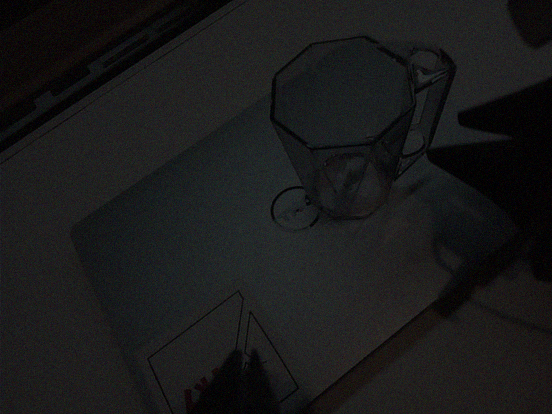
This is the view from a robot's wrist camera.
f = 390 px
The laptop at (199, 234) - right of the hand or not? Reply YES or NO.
NO.
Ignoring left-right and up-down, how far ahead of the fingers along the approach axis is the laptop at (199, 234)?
0.194 m.
